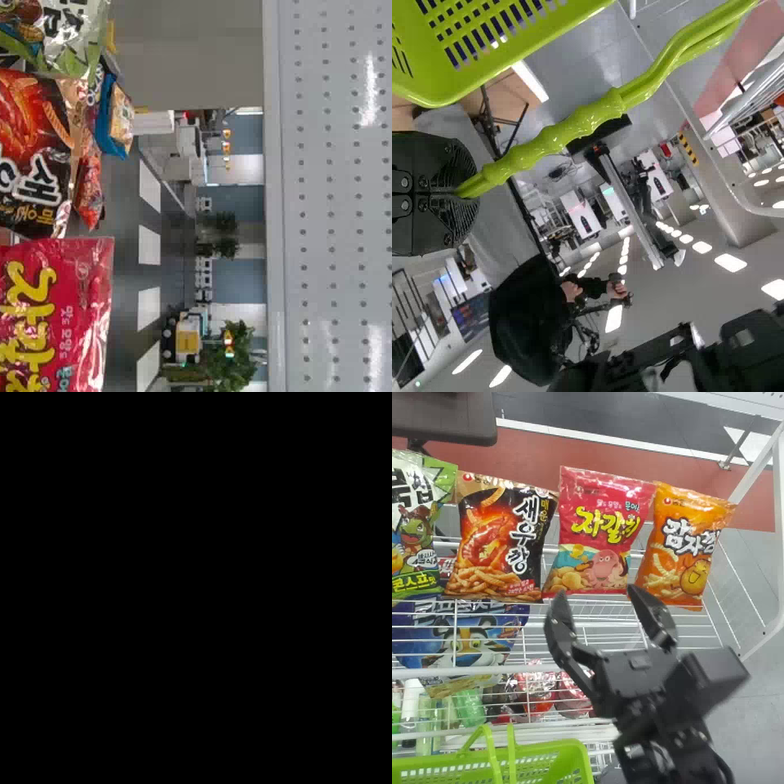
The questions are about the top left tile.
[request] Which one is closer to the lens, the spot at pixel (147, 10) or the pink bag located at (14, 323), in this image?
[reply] the pink bag located at (14, 323)
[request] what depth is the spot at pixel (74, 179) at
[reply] about 431 millimeters
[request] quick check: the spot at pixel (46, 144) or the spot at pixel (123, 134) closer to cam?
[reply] the spot at pixel (46, 144)
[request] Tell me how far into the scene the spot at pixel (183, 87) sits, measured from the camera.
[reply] about 2206 millimeters
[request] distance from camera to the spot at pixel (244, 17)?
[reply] about 1727 millimeters
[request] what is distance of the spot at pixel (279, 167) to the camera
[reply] about 429 millimeters
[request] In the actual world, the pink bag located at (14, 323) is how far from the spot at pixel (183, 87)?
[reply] about 1955 millimeters
